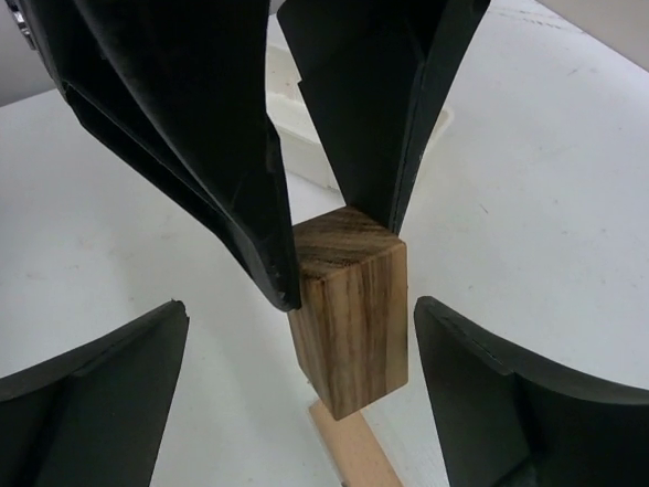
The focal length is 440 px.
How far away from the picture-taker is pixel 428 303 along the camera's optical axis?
13.6 centimetres

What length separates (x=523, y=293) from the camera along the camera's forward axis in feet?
1.121

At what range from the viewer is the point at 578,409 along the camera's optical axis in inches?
2.26

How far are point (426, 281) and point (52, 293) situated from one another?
0.313 meters

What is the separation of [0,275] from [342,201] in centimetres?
31.0

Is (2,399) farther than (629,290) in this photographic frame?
No

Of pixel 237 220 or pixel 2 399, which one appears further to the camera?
pixel 237 220

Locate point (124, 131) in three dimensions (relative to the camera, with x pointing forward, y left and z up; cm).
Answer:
(10.0, 4.7, 2.6)

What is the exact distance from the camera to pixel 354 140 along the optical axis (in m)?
0.125

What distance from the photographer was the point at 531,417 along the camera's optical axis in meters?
0.070

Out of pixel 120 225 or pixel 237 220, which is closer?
pixel 237 220

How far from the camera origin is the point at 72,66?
0.084 m

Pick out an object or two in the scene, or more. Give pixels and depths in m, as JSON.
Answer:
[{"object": "pale tan bar", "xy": [363, 465], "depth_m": 0.277}]

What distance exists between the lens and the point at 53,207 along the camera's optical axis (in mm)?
415

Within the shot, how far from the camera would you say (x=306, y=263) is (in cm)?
12.1

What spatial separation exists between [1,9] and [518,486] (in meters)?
0.683

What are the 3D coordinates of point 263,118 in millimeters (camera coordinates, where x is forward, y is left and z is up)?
(74, 10, 21)

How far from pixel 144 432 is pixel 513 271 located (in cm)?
31.5
